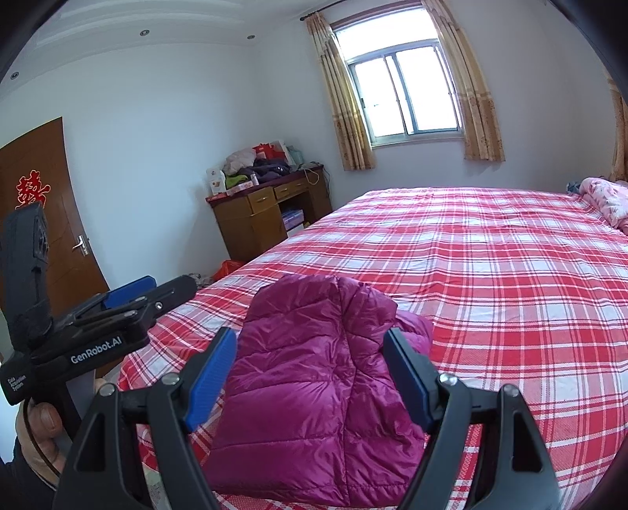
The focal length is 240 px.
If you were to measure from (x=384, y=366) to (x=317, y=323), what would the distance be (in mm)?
105

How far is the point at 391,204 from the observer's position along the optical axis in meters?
1.041

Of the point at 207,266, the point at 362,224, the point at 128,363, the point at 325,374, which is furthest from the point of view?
the point at 207,266

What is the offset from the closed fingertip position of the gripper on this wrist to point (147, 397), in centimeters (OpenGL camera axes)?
(-5.9, -1.1, 6.5)

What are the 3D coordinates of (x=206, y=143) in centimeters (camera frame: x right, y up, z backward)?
(-96.3, 120.2, -194.4)

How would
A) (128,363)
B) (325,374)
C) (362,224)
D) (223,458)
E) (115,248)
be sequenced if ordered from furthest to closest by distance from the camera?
(115,248) → (362,224) → (128,363) → (325,374) → (223,458)

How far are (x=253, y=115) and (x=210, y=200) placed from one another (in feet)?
3.900

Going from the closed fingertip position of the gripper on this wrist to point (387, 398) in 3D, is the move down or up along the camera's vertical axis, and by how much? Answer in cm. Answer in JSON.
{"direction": "down", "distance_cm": 7.8}

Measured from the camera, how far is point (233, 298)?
56.8 centimetres

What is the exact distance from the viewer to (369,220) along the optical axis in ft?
2.932

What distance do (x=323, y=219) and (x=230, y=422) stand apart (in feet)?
3.200

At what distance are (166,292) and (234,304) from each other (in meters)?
0.414

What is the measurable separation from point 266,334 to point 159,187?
1998 millimetres

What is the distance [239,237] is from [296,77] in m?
1.939

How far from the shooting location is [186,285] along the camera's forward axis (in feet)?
0.504

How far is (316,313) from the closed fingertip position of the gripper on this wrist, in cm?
18.1

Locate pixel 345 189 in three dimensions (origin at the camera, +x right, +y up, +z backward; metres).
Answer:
(0.418, 0.845, -2.453)

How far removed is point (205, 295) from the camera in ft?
2.032

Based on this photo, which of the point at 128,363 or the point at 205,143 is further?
the point at 205,143

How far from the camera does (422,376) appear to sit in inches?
3.05

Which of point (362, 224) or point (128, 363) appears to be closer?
point (128, 363)

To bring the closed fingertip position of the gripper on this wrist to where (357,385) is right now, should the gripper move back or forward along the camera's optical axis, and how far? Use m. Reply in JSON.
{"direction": "forward", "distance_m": 0.081}

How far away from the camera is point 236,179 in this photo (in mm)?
1941

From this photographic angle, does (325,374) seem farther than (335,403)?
Yes

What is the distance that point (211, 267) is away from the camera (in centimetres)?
218.5

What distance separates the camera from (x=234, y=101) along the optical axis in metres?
2.075

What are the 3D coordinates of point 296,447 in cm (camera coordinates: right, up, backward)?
(-0.9, -15.4, -16.6)
